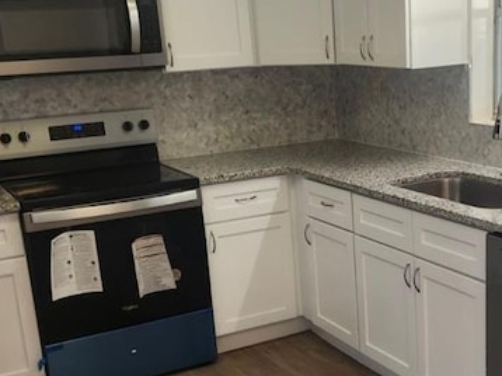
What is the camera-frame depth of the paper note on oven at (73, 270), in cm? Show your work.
Edges: (76, 230), (76, 296)
Real size across the line of sight ≈ 27.3 cm
Size in pixels = 296 − 230 = 66 px
Focal length ≈ 810 px
Distance = focal length × real size ÷ size in pixels = 810 × 27.3 ÷ 66 = 335.0 cm
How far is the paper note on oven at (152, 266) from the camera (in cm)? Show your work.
Edges: (145, 235), (160, 292)
Real size across the line of sight ≈ 25.4 cm
Size in pixels = √((160 − 145)² + (292 − 235)²) = 59 px
Distance = focal length × real size ÷ size in pixels = 810 × 25.4 ÷ 59 = 348.7 cm
